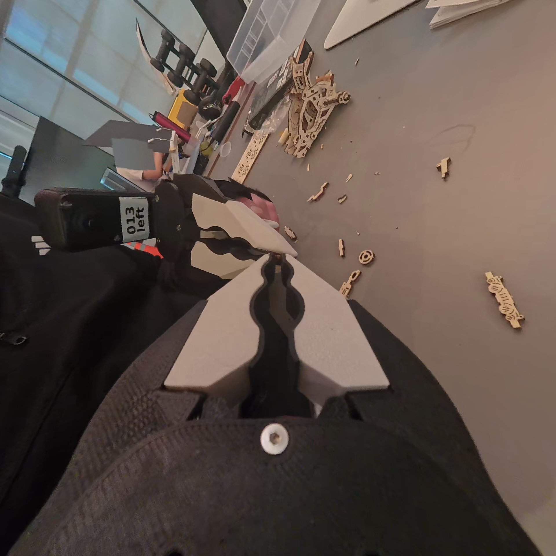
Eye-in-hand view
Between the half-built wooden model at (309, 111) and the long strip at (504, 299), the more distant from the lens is the half-built wooden model.
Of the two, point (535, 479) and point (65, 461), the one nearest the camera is point (535, 479).
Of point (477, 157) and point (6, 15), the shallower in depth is point (477, 157).
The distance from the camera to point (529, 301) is 120 mm.
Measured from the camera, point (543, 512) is 96 mm away.
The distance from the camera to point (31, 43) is 3311 mm.
